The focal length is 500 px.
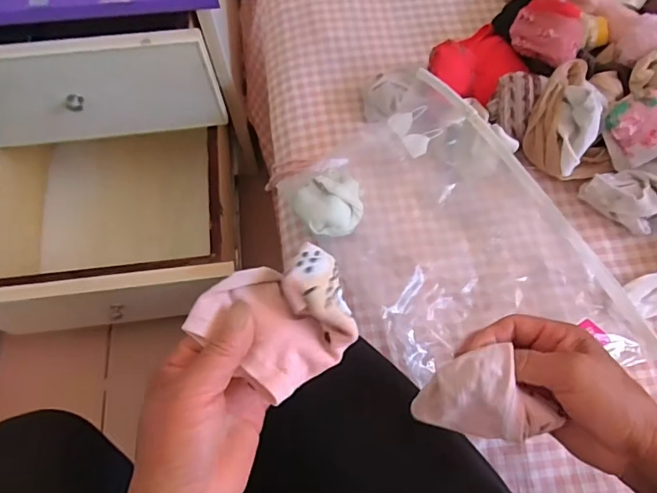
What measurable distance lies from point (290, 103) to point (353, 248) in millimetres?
221

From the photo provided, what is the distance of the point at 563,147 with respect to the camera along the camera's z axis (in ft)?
1.738

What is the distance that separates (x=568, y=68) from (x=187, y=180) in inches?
23.77

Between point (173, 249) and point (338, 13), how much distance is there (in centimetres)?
44.7

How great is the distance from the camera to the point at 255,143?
33.80 inches

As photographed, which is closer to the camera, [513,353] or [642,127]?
[513,353]

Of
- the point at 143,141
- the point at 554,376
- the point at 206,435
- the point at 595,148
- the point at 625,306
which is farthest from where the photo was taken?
the point at 143,141

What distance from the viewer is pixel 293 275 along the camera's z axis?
0.296 meters

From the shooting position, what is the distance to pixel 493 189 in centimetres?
56.6

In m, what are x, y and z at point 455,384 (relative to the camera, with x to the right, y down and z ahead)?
(0.084, 0.092, 0.325)

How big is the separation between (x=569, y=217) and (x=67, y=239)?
0.744 m

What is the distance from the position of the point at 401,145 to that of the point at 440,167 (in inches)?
2.89

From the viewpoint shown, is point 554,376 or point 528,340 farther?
point 528,340

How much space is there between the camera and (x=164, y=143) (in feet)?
2.836

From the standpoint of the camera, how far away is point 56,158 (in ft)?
2.801

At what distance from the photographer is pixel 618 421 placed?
0.288 metres

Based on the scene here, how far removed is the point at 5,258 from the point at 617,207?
79.2 cm

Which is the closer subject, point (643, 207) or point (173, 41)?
point (643, 207)

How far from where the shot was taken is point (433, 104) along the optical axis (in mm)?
571

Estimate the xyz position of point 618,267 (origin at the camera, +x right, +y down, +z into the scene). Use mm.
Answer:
(321, 23, 534)

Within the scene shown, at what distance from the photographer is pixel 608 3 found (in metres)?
0.583

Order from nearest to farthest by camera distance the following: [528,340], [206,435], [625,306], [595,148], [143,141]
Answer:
[206,435]
[528,340]
[625,306]
[595,148]
[143,141]

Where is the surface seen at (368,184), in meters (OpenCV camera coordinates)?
(0.047, -0.072, 0.578)
